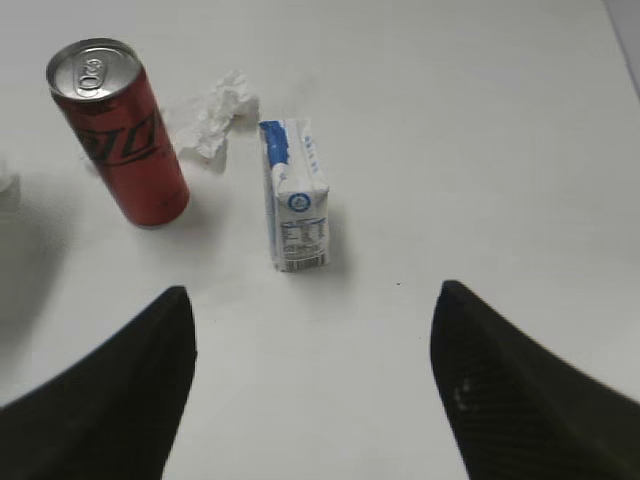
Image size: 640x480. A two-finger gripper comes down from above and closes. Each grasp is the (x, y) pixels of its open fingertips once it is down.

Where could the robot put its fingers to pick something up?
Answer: [[254, 190], [333, 175]]

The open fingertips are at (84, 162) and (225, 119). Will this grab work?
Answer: No

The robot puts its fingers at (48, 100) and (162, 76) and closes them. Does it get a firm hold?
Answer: Yes

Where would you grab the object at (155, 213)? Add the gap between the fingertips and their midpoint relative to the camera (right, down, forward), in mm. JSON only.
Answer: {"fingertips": [[47, 126], [167, 85]], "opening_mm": 77, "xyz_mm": [-136, -75, 317]}

